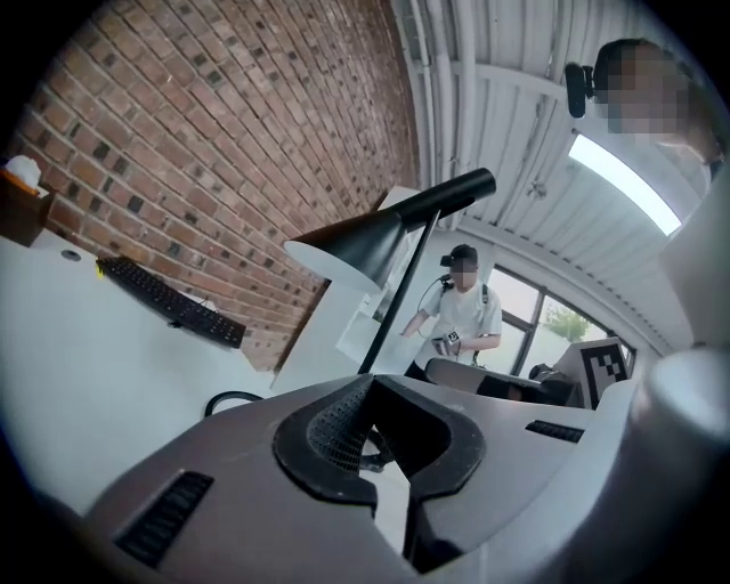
<question>What's the distance to the spot at x=215, y=340 from the camera position?</question>
<answer>I'd say 32.5 cm.</answer>
<question>Compute the norm of the vector from the spot at x=322, y=152 to the spot at x=215, y=340.</question>
<answer>roughly 81.7 cm</answer>
<question>The spot at x=249, y=368 is how far from the camera?</question>
<answer>About 33.6 cm.</answer>
<question>How far is the spot at x=464, y=169 from where the picture was taken?</question>
<answer>It's roughly 124.5 cm from the lens.</answer>
<question>Depth to the spot at x=476, y=176, please.</question>
<answer>Looks like 18.4 cm.</answer>
<question>Which is farther from the spot the photo was taken from, the spot at x=322, y=152 or the spot at x=286, y=351?</question>
<answer>The spot at x=286, y=351 is further away.</answer>
<question>depth of the spot at x=477, y=387</question>
<answer>11.4 cm from the camera.</answer>
